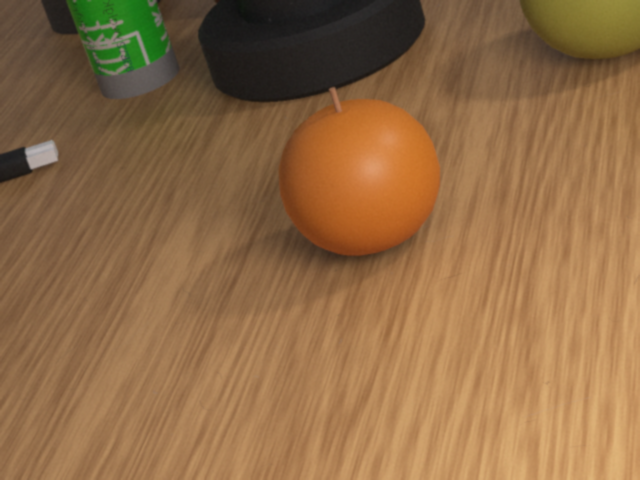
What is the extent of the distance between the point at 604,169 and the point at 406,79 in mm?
172

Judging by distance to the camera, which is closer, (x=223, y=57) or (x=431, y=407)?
(x=431, y=407)

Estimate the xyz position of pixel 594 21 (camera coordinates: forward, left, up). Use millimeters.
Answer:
(769, -125, 100)

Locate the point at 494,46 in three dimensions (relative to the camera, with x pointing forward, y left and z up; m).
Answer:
(0.860, -0.089, 0.099)

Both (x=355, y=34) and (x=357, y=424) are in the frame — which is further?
(x=355, y=34)

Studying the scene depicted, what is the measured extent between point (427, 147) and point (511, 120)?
0.11 metres

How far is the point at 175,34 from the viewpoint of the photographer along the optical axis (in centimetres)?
101.8

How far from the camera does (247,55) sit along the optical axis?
86.5 cm

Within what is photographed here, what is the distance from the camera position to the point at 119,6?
922 millimetres

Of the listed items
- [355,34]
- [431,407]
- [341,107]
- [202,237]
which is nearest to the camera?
[431,407]

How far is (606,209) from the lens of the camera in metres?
0.68

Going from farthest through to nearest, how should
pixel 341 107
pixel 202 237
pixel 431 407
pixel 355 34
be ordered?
pixel 355 34
pixel 202 237
pixel 341 107
pixel 431 407

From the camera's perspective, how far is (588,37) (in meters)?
0.78

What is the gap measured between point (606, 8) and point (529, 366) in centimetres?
23.3

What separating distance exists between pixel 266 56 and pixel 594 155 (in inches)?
8.20

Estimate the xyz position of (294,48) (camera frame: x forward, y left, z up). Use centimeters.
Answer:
(85.5, 1.3, 9.7)

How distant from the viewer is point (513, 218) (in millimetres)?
694

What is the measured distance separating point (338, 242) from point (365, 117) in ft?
0.17

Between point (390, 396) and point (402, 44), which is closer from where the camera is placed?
point (390, 396)

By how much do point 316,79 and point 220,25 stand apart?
0.07 meters

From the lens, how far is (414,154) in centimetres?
67.3

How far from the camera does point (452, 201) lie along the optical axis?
0.72 meters

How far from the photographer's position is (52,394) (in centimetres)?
67.5
